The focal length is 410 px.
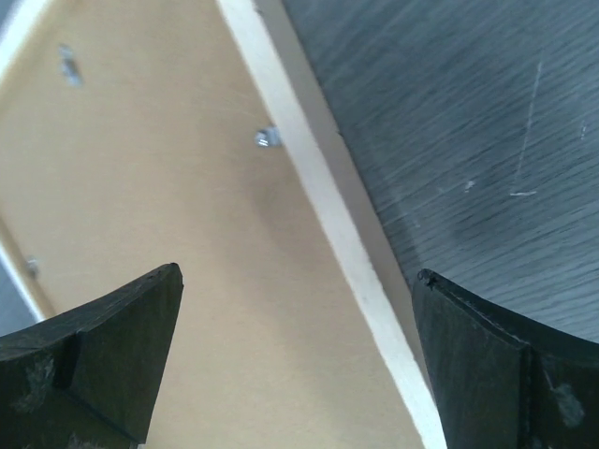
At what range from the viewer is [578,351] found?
72mm

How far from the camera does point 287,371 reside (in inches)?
9.36

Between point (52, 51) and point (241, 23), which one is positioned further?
point (52, 51)

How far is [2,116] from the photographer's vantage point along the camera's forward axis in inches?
11.87

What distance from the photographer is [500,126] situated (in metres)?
0.137

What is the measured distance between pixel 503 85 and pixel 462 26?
0.024 metres

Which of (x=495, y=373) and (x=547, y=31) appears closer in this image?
(x=495, y=373)

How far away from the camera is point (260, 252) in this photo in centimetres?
21.5

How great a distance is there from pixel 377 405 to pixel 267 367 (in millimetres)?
71

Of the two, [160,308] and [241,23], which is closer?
[160,308]

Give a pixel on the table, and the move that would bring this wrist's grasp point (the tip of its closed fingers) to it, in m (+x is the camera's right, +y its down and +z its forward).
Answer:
(300, 282), offset (0.002, 0.010, 0.059)

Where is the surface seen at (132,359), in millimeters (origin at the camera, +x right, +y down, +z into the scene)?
(-45, 37, 109)

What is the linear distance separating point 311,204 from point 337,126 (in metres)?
0.038

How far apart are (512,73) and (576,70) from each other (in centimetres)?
1.7

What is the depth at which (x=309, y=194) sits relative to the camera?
0.611ft

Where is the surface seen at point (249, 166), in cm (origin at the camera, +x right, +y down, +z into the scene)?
(-2.4, -2.8, 19.9)

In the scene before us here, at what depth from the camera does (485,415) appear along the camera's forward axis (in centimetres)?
9.0

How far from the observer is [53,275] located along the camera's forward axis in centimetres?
35.0
